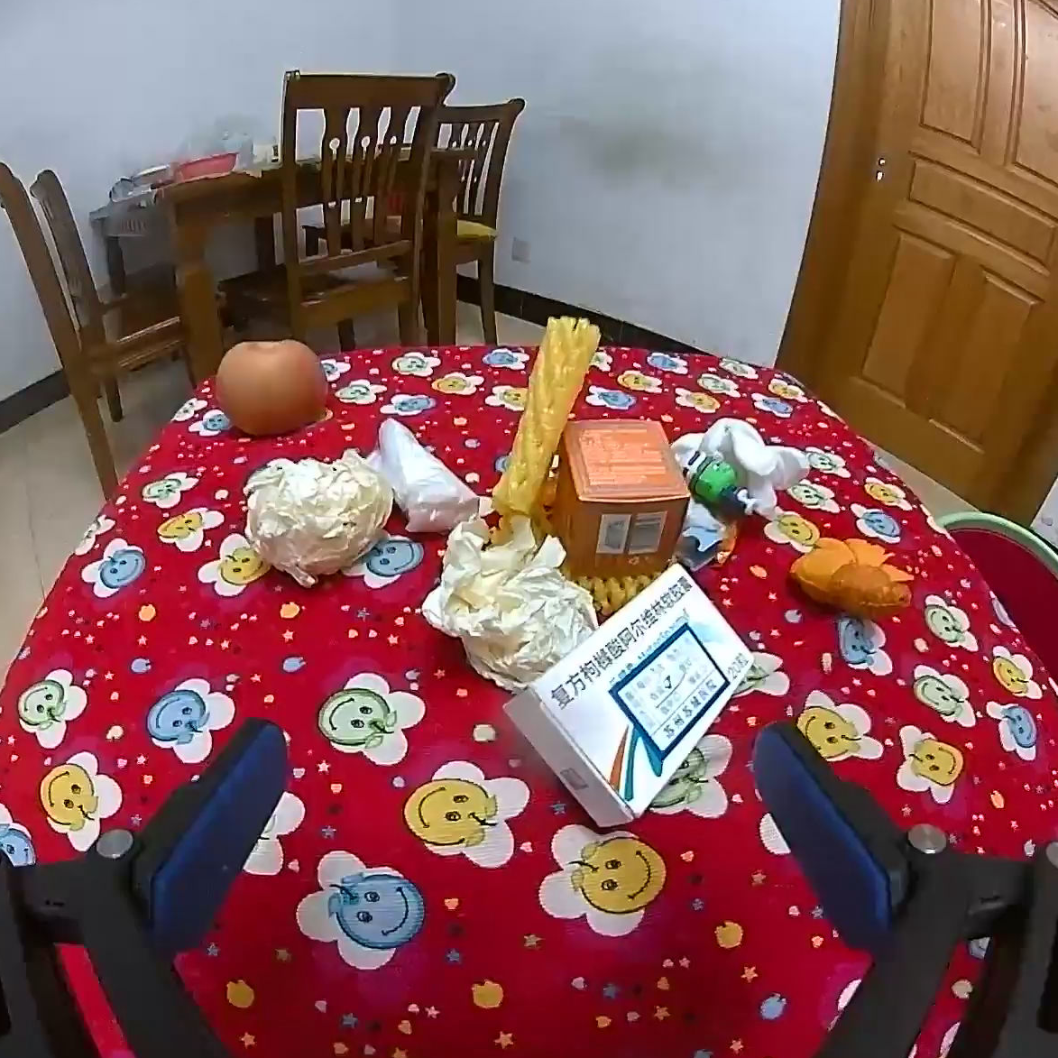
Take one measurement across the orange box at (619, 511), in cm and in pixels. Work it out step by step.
True size: about 6.6 cm
Endpoints: (618, 419), (620, 576)
Size in the image = sqrt((620 - 618)^2 + (576 - 419)^2) = 157 px
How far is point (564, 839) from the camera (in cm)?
16.0
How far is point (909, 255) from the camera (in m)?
1.236
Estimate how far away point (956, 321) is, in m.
1.229
